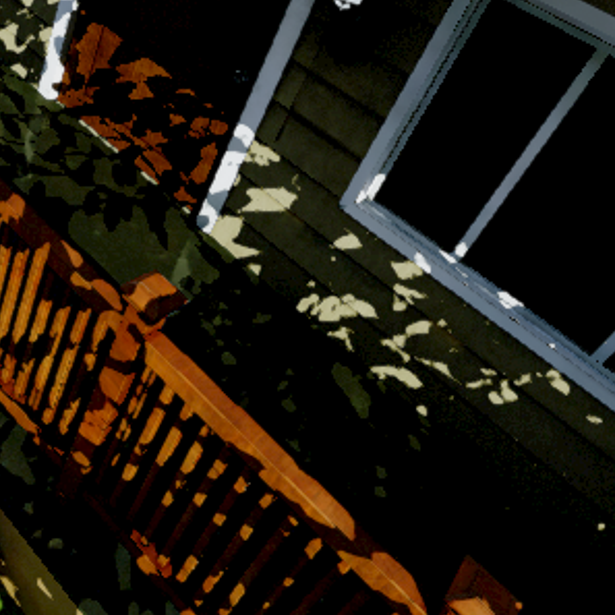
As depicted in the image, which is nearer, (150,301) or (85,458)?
(150,301)

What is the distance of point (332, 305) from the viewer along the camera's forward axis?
3.82 metres

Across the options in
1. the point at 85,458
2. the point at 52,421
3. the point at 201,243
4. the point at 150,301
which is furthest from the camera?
the point at 201,243

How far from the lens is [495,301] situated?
333 cm

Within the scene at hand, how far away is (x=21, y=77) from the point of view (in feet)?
14.5

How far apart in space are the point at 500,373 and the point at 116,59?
2.93 metres

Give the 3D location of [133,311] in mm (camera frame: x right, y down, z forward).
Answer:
(-515, 3, 1924)

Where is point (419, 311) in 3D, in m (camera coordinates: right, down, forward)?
(0.55, -0.01, 3.56)

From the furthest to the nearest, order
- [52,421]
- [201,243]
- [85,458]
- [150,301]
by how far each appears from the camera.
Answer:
[201,243] > [52,421] > [85,458] > [150,301]

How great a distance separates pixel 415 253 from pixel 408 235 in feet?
0.32

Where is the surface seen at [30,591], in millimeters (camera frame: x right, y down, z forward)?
(-1012, 994, 2496)

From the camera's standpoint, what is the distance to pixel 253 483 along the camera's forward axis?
2.97m

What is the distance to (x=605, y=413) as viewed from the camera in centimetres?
328

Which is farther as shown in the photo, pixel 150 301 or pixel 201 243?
pixel 201 243

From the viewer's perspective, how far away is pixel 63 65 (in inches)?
167

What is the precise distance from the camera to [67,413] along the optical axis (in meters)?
2.34

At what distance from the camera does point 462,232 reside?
10.9ft

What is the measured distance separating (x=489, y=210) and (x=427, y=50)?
796 millimetres

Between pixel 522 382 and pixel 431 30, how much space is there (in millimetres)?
1715

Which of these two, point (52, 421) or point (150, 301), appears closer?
point (150, 301)

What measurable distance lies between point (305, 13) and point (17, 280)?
1961mm

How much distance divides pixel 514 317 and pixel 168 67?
2.41 m

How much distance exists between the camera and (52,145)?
4.00 m
